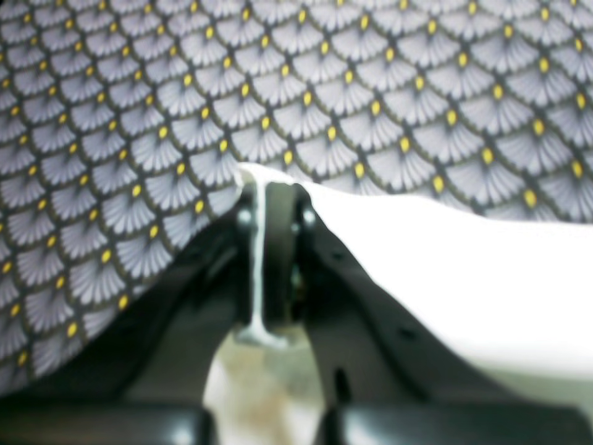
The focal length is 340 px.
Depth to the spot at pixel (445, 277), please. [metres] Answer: 0.149 metres
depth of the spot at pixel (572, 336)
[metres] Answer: 0.138 metres
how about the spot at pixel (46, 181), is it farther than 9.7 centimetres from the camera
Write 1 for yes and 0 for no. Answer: 1
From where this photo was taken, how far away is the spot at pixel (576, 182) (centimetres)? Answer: 16.7 centimetres
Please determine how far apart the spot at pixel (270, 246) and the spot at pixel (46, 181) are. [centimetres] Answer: 17.4 centimetres
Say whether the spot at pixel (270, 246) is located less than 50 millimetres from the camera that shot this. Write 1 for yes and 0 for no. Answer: 0
